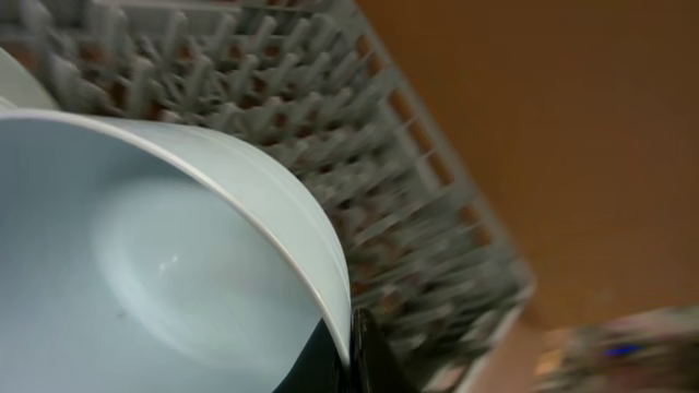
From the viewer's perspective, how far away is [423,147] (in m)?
0.486

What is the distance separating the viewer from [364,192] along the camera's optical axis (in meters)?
0.469

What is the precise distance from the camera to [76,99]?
0.929ft

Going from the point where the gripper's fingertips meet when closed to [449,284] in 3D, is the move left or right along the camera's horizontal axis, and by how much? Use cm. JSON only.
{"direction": "right", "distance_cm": 12.8}

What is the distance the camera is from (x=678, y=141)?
0.417m

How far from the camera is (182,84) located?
38.0 cm

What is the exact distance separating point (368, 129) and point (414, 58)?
137mm

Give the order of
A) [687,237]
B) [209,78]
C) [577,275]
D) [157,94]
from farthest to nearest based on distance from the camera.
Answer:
[577,275], [687,237], [209,78], [157,94]

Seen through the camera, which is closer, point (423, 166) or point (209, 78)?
point (209, 78)

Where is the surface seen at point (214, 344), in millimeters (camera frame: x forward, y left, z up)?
(146, 54, -62)

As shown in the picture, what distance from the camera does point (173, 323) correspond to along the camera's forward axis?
0.479 feet

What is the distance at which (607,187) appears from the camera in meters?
0.472

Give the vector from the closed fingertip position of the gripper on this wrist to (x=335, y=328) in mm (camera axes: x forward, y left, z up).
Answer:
(-22, 2, 8)

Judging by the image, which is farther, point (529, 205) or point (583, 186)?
point (529, 205)

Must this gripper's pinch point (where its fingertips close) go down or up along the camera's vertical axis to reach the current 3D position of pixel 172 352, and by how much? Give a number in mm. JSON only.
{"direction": "down", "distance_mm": 28}

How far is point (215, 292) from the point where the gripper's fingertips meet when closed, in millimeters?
77

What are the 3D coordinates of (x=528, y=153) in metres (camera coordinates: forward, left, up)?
(0.514, -0.266, 0.062)

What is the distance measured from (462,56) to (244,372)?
0.504 metres

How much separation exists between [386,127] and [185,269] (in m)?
0.407

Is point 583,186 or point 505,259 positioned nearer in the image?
point 505,259

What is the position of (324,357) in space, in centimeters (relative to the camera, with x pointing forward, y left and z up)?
(6.6, 0.4, -3.0)

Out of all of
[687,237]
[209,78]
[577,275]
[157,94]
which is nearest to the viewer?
[157,94]

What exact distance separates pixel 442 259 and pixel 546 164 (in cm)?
21.5

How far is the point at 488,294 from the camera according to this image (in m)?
0.435

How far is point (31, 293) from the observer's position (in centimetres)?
11.7

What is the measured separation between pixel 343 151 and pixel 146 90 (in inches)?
9.51

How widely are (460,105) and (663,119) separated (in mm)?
242
